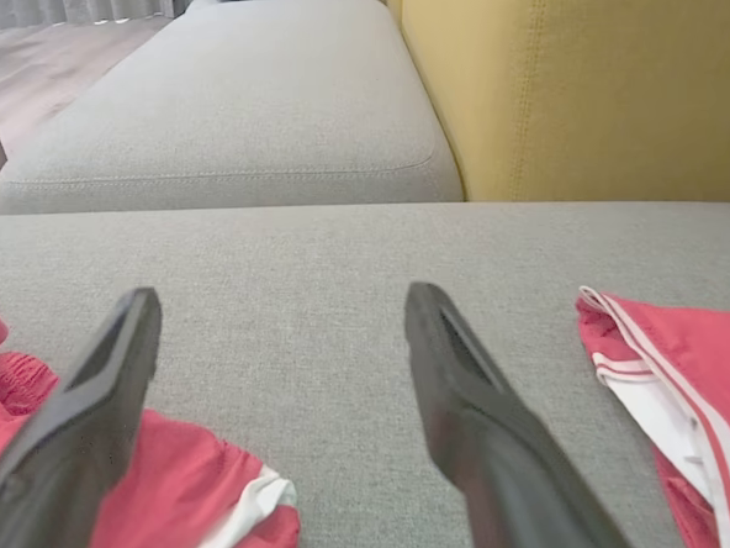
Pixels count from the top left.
Tell me the distance between the camera and the spot at x=316, y=481. Give it in centimeters.
=> 25.5 centimetres
From where the camera stands, is the spot at x=413, y=186 or the spot at x=342, y=80 closer?
=> the spot at x=413, y=186
Say the depth of the spot at x=123, y=119. Give it in centimeters.
=> 72.3 centimetres
What's farther from the viewpoint: the spot at x=22, y=220 or the spot at x=112, y=365?
=> the spot at x=22, y=220
